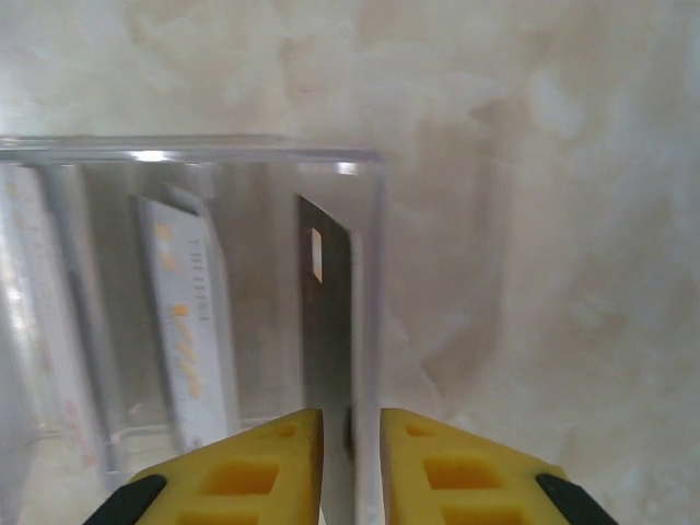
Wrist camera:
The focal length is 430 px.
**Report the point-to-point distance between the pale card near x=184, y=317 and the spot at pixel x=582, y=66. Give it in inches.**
That's roughly 5.9 in.

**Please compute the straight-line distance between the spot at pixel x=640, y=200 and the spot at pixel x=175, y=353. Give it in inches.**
Around 6.7 in.

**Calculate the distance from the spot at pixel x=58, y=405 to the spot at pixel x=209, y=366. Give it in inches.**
Roughly 3.8 in in a straight line.

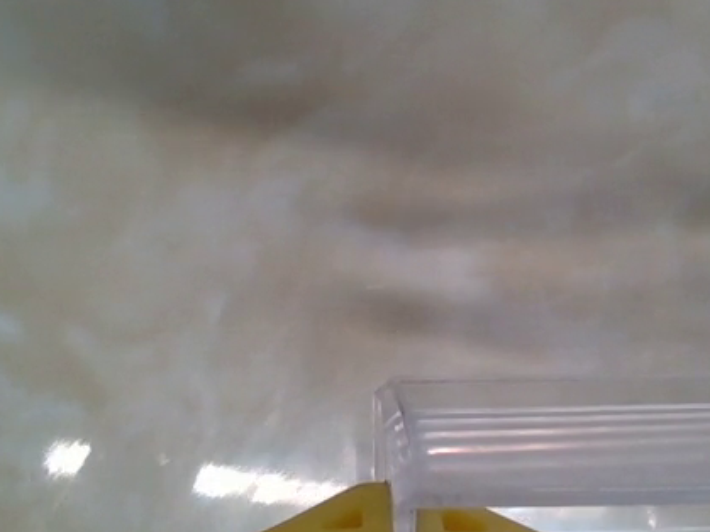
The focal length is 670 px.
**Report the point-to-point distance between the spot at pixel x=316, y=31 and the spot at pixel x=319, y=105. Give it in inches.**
That's roughly 0.6 in.

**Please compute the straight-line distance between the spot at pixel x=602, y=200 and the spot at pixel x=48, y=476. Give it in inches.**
Around 6.1 in.

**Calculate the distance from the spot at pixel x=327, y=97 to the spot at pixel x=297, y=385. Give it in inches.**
Roughly 2.8 in in a straight line.

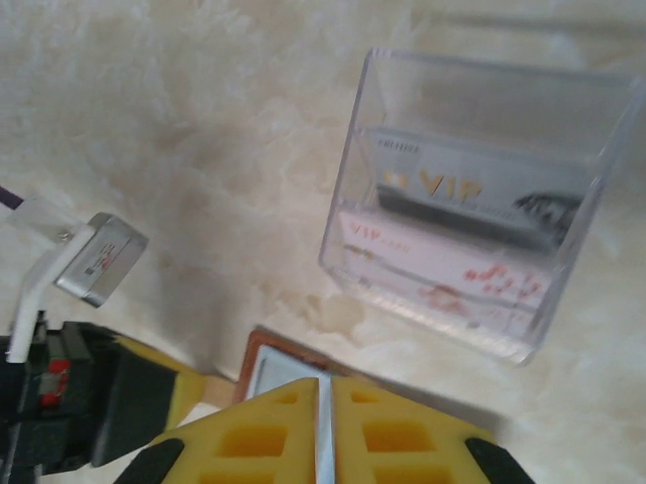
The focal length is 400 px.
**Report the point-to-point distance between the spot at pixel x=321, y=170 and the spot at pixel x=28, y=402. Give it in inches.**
That's roughly 7.4 in.

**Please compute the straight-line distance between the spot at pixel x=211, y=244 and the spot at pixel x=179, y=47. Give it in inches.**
Around 6.4 in.

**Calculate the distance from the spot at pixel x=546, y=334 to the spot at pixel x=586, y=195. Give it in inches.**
Roughly 3.1 in in a straight line.

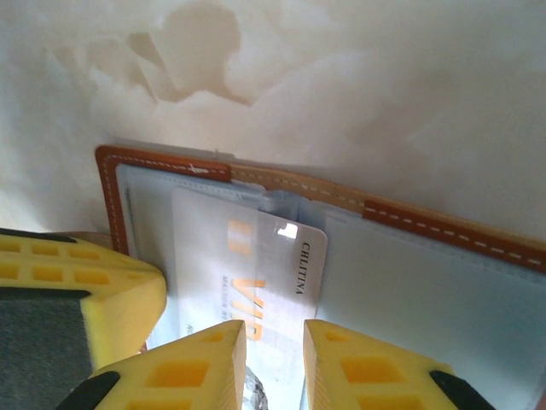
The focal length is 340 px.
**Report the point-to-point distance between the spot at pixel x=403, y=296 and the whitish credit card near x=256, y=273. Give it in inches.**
That's roughly 1.8 in.

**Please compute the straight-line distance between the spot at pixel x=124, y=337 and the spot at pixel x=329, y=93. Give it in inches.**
Around 3.7 in.

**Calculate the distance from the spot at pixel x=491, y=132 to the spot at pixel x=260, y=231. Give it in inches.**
Roughly 2.6 in in a straight line.

